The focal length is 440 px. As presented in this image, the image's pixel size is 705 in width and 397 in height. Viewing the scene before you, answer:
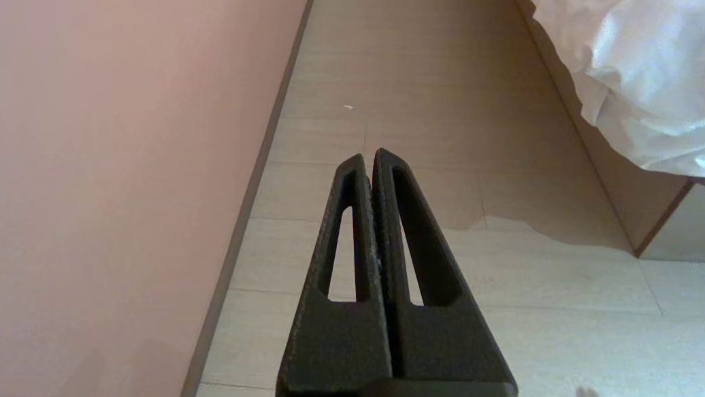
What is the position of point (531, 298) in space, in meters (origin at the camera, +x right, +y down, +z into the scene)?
(0.360, 0.202, 0.920)

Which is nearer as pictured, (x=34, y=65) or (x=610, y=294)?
(x=34, y=65)

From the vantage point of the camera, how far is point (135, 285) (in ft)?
1.871

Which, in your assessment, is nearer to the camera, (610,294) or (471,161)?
(610,294)

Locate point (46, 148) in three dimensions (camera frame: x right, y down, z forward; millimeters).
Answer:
(-285, -46, 396)

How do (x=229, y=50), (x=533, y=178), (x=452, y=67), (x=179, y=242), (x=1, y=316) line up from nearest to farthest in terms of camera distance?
(x=1, y=316)
(x=179, y=242)
(x=229, y=50)
(x=533, y=178)
(x=452, y=67)

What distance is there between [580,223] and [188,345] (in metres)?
0.883

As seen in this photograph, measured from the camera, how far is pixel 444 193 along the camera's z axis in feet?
3.663

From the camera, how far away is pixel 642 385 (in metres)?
0.802

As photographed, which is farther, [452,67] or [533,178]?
[452,67]

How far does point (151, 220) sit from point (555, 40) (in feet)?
2.296

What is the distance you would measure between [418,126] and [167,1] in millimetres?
822

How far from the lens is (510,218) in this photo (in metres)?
1.061

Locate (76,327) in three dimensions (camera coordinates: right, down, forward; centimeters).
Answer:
(-29.1, 13.6, 45.5)

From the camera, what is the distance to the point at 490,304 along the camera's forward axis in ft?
2.988

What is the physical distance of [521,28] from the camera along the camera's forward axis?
1717 mm

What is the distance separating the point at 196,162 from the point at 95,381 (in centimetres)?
37.7

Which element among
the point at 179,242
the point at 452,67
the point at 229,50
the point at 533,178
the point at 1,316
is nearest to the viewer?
the point at 1,316

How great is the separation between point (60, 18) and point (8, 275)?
9.49 inches

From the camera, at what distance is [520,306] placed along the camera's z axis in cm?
90.8

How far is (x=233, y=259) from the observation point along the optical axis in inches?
38.12

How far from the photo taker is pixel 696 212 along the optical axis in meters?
0.857

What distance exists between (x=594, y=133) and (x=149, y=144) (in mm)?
1075
